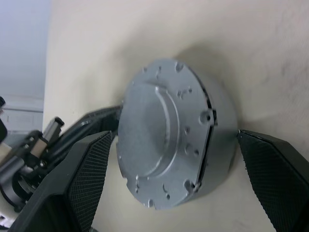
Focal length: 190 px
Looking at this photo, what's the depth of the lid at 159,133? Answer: Depth: 100 mm.
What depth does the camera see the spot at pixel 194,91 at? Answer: 91 mm from the camera.
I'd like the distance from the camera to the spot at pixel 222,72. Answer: About 118 mm.
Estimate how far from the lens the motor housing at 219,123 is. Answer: I'd estimate 89 mm.
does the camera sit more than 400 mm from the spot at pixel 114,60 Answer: No.
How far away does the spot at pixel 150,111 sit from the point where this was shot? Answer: Approximately 107 mm.
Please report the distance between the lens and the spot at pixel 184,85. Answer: 96 mm or so.
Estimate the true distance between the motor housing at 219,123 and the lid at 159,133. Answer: The distance is about 30 mm.
